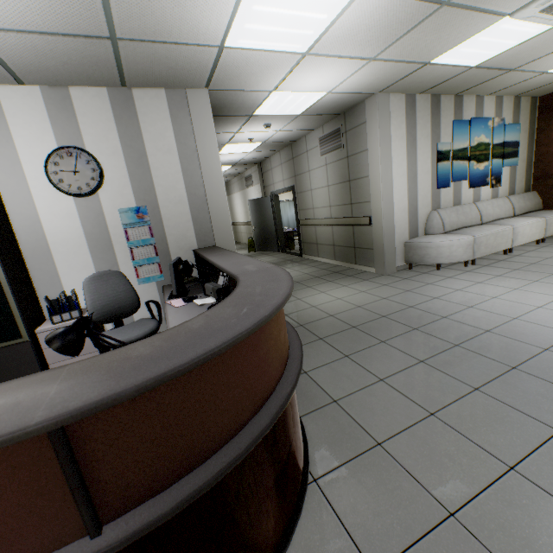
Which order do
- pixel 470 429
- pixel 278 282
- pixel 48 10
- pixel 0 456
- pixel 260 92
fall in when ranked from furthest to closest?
pixel 260 92 > pixel 48 10 > pixel 470 429 > pixel 278 282 > pixel 0 456

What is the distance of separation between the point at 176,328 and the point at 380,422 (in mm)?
1710

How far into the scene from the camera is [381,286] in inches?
195

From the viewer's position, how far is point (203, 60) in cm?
304

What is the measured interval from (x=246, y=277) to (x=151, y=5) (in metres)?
2.33

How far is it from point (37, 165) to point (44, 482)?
3762 mm

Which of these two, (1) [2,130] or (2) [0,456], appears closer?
(2) [0,456]

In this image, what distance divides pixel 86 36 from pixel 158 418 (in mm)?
3288

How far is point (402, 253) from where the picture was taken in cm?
572

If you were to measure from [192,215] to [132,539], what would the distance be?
3665mm

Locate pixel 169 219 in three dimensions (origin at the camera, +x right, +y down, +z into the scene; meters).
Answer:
(-1.49, -0.79, 3.87)

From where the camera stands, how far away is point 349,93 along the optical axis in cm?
467

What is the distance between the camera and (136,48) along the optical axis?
269 cm

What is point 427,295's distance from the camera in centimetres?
426

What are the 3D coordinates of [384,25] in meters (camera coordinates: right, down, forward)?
(1.14, -2.63, 2.89)

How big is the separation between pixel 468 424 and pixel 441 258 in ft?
13.3

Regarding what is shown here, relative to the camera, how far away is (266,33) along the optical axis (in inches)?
108

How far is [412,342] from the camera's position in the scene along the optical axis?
3.00 metres

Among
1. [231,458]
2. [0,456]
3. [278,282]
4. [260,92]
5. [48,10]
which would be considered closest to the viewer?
[0,456]

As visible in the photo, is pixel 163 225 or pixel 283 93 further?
pixel 283 93

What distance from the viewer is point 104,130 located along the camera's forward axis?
3406 millimetres

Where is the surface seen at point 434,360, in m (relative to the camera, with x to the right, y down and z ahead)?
(1.51, 0.80, 2.64)

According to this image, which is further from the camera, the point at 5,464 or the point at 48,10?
the point at 48,10
